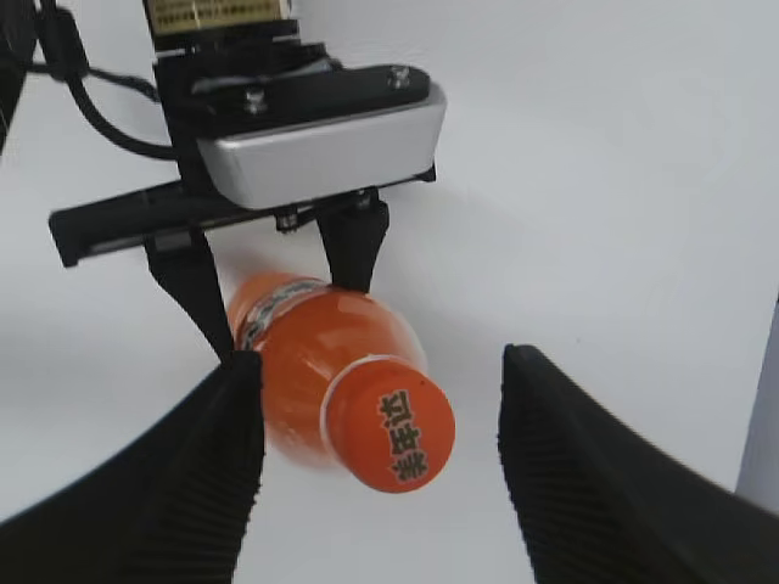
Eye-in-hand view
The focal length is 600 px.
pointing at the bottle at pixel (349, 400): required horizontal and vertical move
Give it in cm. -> left 0.9 cm; down 1.7 cm
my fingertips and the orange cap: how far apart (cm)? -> approx. 2.7 cm
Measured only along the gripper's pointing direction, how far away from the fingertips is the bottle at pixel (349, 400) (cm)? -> approx. 2.1 cm
